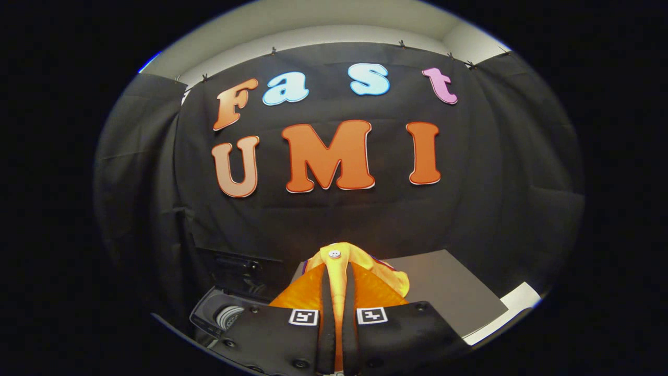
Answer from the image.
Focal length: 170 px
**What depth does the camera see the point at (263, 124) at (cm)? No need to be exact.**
Around 66 cm.

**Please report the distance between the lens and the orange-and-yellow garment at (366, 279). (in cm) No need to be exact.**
I'd estimate 10 cm.

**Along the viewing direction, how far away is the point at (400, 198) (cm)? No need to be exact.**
Looks like 68 cm.

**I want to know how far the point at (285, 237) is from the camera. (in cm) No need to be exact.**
Close to 76 cm.

